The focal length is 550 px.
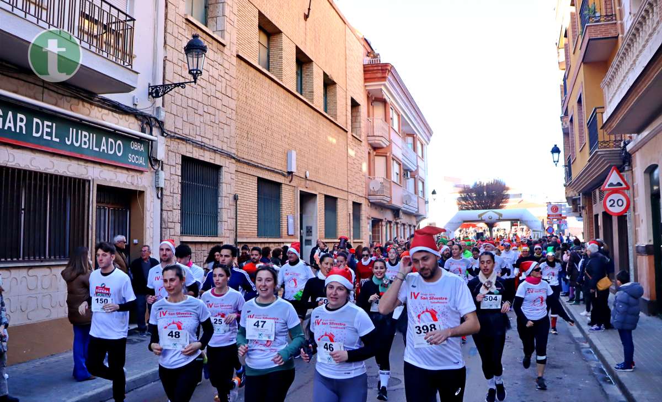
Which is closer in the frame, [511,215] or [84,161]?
[84,161]

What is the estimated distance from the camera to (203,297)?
6379 mm

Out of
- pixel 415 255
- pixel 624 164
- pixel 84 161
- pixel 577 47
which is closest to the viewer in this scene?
pixel 415 255

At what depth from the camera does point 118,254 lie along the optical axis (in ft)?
34.1

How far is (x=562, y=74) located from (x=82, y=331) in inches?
1133

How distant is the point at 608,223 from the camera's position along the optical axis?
20.7 metres

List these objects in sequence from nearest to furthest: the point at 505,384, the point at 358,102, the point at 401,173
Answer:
1. the point at 505,384
2. the point at 358,102
3. the point at 401,173

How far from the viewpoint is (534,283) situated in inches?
327

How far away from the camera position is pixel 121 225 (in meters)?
11.4

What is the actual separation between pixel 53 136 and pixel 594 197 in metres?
21.0

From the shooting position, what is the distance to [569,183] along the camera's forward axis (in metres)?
25.0

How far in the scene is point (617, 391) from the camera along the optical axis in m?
7.62

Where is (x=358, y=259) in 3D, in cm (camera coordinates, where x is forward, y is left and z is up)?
(1518, -76, -159)

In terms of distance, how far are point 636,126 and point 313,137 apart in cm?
1158

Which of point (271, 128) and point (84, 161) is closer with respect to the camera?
point (84, 161)

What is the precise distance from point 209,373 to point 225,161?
9049 mm

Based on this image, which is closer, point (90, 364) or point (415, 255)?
point (415, 255)

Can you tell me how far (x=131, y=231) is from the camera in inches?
457

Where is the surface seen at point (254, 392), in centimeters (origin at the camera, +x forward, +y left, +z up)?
(491, 68, -170)

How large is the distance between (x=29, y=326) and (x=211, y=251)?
332cm

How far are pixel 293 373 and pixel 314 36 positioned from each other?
18654 mm

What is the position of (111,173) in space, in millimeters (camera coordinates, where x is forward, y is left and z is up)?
(10633, 4214, 534)

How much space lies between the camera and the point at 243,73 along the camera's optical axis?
15961 millimetres
